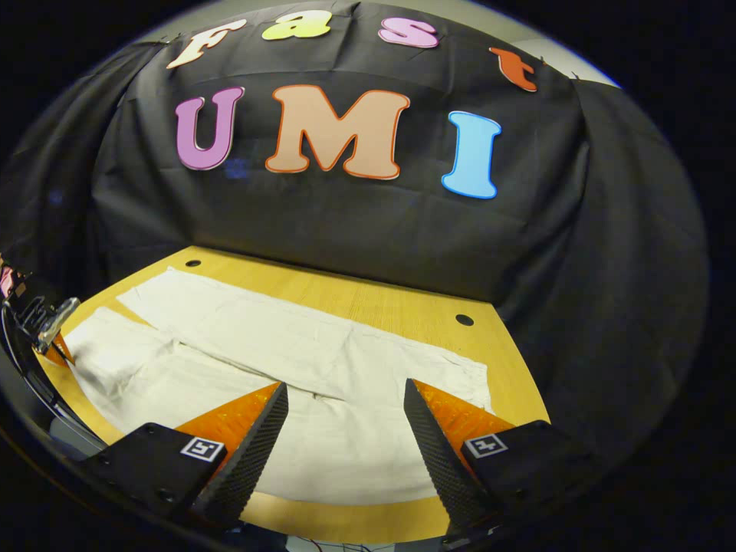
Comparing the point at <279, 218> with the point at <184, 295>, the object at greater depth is the point at <279, 218>.
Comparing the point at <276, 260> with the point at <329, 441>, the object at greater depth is the point at <276, 260>.
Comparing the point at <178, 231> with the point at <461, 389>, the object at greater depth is the point at <178, 231>.
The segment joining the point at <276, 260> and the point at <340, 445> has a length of 63.9 centimeters.
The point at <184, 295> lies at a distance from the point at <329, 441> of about 50.1 centimeters.
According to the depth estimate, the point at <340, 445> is 25.8 centimeters from the camera.
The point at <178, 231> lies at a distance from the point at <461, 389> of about 92.1 centimeters.
